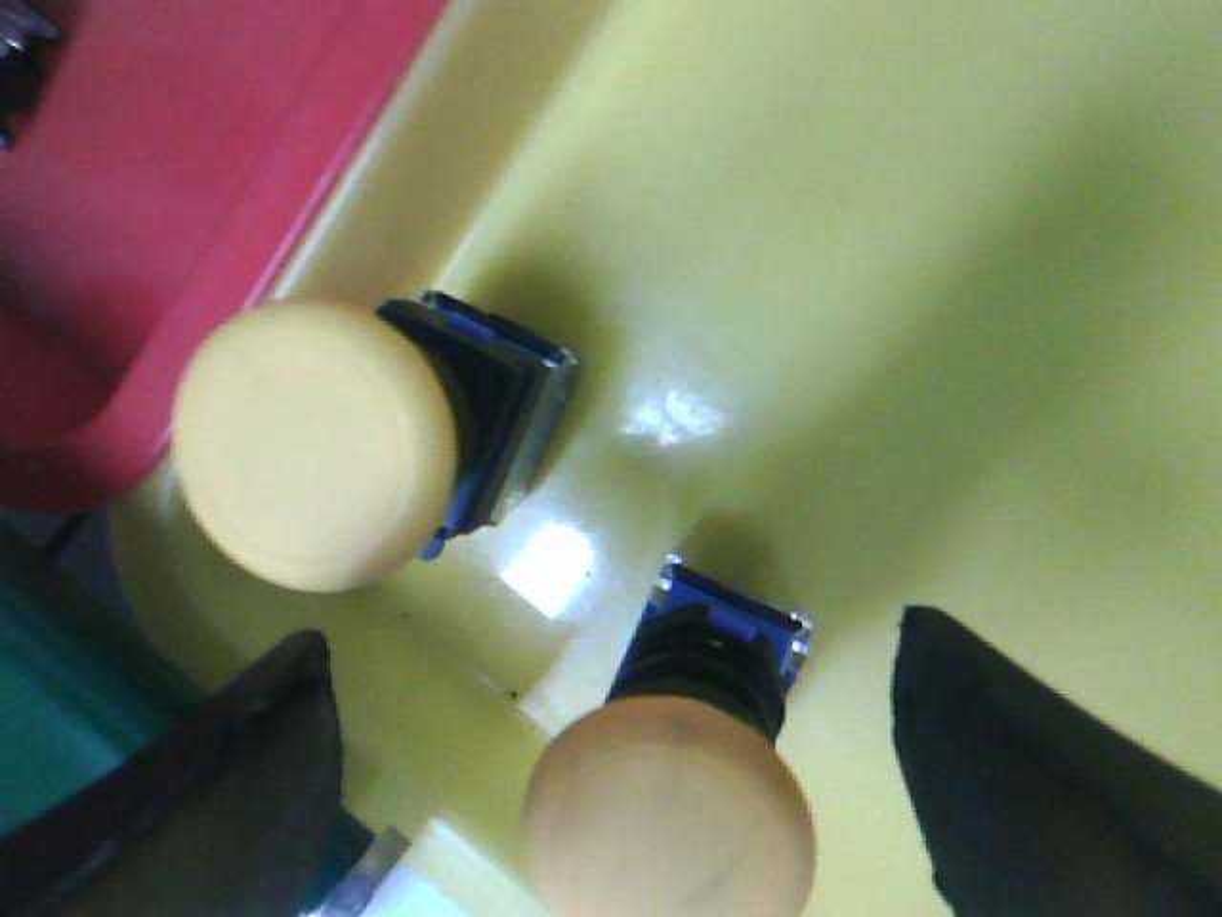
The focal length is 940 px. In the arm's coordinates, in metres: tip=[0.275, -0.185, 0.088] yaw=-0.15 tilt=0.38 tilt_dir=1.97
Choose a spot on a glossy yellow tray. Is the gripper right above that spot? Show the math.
Glossy yellow tray: at (917, 306)
Spot straight below the gripper: (674, 619)
Error right in the image ≈ 0.042 m
Error up in the image ≈ 0.053 m
Image right, in the arm's axes = (cos(yaw), sin(yaw)) = (cos(-0.15), sin(-0.15)) = (0.989, -0.149)
Image up, in the arm's axes = (-sin(yaw), cos(yaw)) = (0.149, 0.989)
Move = error right · image right + error up · image up = 0.042 · (0.989, -0.149) + 0.053 · (0.149, 0.989) = (0.049, 0.046) m
Target = tip + move = (0.275, -0.185) + (0.049, 0.046) = (0.324, -0.139) m
Length of the move = √(0.049² + 0.046²) = 0.067 m
Lined up (within 0.02 m)? 0.067 ≥ 0.02, so no
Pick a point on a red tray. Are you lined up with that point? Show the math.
Red tray: at (172, 172)
Spot straight below the gripper: (674, 619)
Error right in the image ≈ -0.112 m
Error up in the image ≈ 0.087 m
Image right, in the arm's axes = (cos(yaw), sin(yaw)) = (cos(-0.15), sin(-0.15)) = (0.989, -0.149)
Image up, in the arm's axes = (-sin(yaw), cos(yaw)) = (0.149, 0.989)
Move = error right · image right + error up · image up = -0.112 · (0.989, -0.149) + 0.087 · (0.149, 0.989) = (-0.098, 0.103) m
Target = tip + move = (0.275, -0.185) + (-0.098, 0.103) = (0.177, -0.082) m
Length of the move = √((-0.098)² + 0.103²) = 0.142 m
Lined up (within 0.02 m)? 0.142 ≥ 0.02, so no
